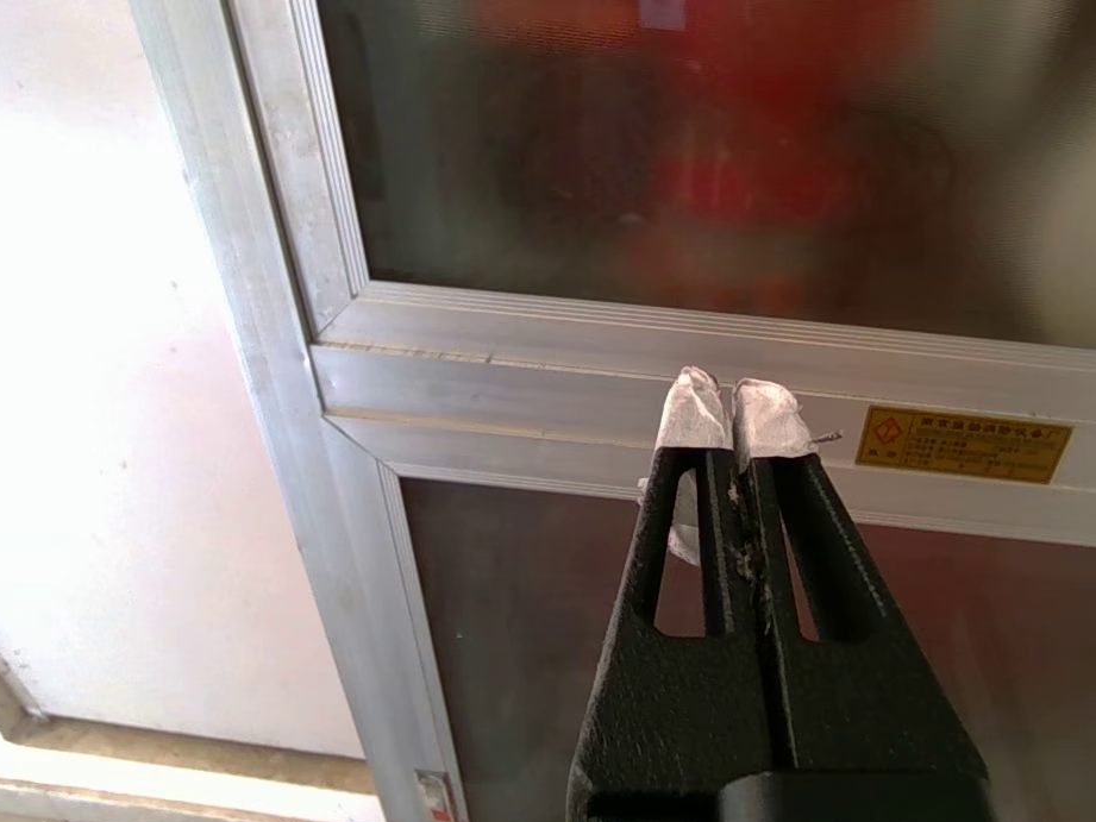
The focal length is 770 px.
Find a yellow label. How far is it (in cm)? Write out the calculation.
Position in the image: (963, 444)
Edge pixels: (862, 434), (1062, 455)
Size in pixels = sqrt((1062 - 862)**2 + (455 - 434)**2) = 201 px
Actual size ~ 9.2 cm
Distance = focal length * actual size / size in pixels = 770 * 9.2 / 201 = 35.2 cm
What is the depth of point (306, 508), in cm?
42.0
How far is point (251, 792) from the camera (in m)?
1.045
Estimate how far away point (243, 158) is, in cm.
31.6
